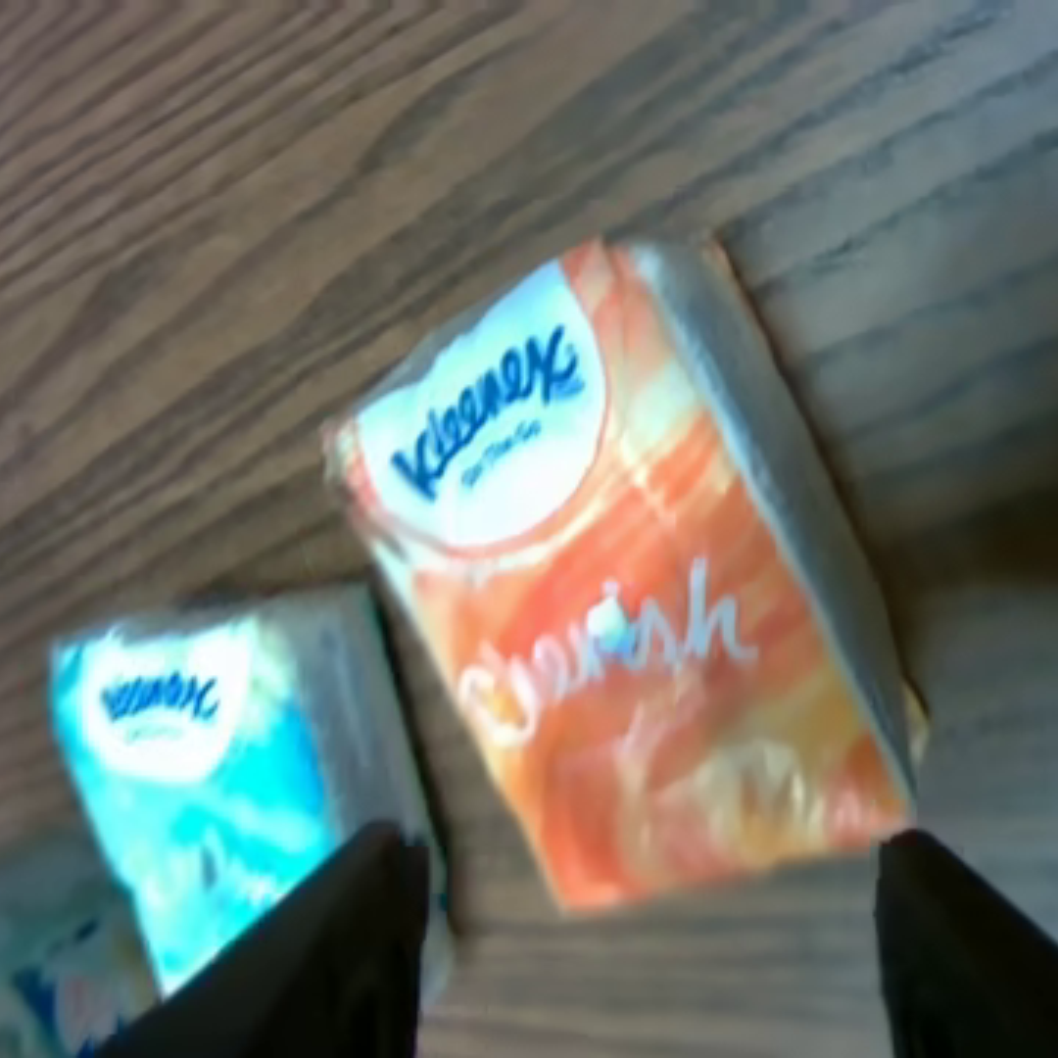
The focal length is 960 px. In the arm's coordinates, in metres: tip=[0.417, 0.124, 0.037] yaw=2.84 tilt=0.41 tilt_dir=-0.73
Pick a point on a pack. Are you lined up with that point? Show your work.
Pack: pixel (636, 589)
Going straight down, the gripper lands at: (730, 785)
Error right in the picture ~ -0.012 m
Error up in the picture ~ 0.024 m
Picture right, in the arm's axes = (cos(yaw), sin(yaw)) = (cos(2.84), sin(2.84)) = (-0.955, 0.297)
Picture up, in the arm's axes = (-sin(yaw), cos(yaw)) = (-0.297, -0.955)
Move = error right * picture right + error up * picture up = -0.012 * (-0.955, 0.297) + 0.024 * (-0.297, -0.955) = (0.004, -0.026) m
New position = tip + move = (0.417, 0.124) + (0.004, -0.026) = (0.421, 0.098) m
Distance to move = sqrt(0.004**2 + (-0.026)**2) = 0.026 m
Lined up (within 0.02 m)? 0.026 >= 0.02, so no
